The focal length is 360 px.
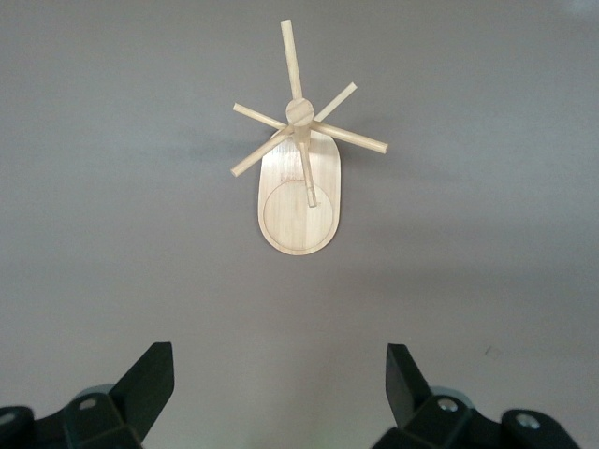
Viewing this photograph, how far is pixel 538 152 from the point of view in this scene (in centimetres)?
60.9

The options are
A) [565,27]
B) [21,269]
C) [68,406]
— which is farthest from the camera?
[21,269]

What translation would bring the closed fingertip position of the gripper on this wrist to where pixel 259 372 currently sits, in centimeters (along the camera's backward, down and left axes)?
(-50.1, 20.3, 6.8)

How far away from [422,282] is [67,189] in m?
0.640

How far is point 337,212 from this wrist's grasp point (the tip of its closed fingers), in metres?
0.464

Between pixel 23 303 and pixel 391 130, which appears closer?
pixel 391 130

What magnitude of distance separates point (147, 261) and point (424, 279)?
1.609ft

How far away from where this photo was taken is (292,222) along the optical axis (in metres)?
0.618

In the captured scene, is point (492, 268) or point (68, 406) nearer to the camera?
point (68, 406)

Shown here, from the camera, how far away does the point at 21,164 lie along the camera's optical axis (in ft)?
2.025

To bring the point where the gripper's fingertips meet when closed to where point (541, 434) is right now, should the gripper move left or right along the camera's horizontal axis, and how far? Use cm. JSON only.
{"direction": "right", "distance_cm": 7.1}

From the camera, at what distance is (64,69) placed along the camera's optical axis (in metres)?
0.597

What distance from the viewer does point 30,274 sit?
2.110ft

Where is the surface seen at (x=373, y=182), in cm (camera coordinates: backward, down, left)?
(-61.8, -7.8, -12.2)

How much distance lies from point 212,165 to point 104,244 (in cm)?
24.0

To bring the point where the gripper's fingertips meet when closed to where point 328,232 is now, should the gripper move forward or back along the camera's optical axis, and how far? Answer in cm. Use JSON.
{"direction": "forward", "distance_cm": 45.6}

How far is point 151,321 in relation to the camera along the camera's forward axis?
25.75 inches

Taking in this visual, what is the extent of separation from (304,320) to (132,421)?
1.791 feet

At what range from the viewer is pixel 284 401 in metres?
0.673

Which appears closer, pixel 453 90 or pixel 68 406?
pixel 68 406

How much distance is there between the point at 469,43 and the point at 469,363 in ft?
1.820

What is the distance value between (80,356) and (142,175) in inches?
14.11

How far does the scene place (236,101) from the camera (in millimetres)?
603

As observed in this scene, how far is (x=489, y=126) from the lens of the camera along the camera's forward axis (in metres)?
0.604

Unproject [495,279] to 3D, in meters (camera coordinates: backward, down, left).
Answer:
(-0.637, 0.090, -0.341)

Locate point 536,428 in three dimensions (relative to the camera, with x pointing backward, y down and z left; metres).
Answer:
(-0.093, 0.052, -0.060)

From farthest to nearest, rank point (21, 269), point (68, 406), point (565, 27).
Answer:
1. point (21, 269)
2. point (565, 27)
3. point (68, 406)
